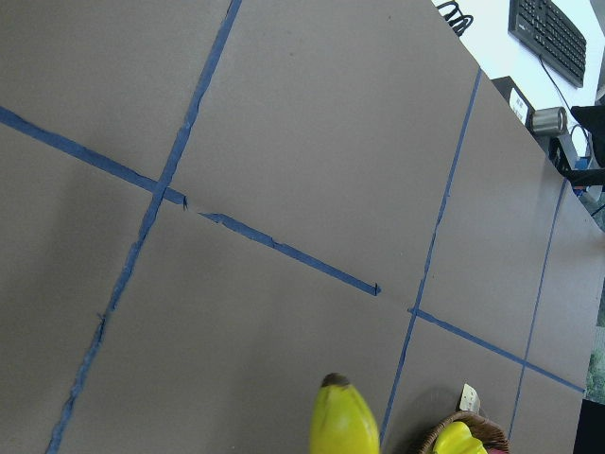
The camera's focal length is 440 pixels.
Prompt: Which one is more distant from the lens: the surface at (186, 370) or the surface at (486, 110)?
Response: the surface at (486, 110)

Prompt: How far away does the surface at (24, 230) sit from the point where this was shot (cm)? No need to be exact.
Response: 30 cm

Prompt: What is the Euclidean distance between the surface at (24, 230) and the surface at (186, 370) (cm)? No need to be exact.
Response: 17 cm

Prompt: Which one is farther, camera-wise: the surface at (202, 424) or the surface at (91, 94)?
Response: the surface at (202, 424)

